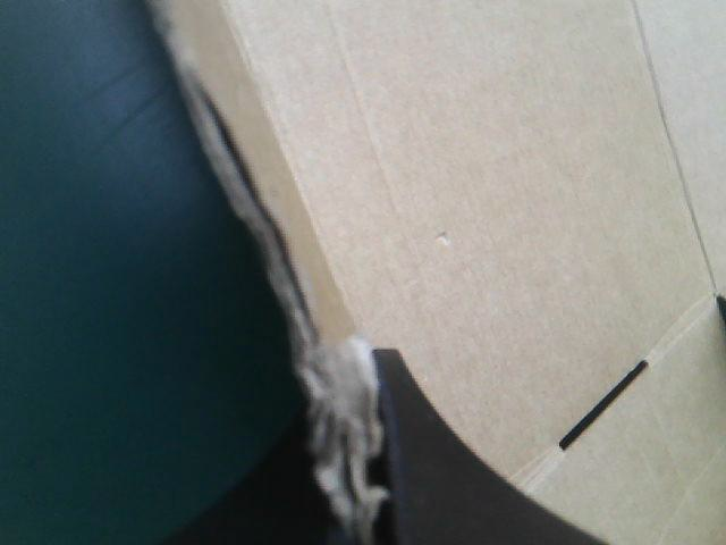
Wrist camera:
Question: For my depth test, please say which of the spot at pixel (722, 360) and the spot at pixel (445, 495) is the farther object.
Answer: The spot at pixel (722, 360).

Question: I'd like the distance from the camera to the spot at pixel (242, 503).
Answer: 6.7 cm.

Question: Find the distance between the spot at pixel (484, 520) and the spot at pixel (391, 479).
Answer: 1.5 cm.

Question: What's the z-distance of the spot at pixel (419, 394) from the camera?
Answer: 9.6 cm.

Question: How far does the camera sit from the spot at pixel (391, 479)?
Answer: 7.2 cm.

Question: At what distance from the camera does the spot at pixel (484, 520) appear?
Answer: 6.1 cm.

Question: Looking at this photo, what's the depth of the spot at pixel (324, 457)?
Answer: 7.8 cm.

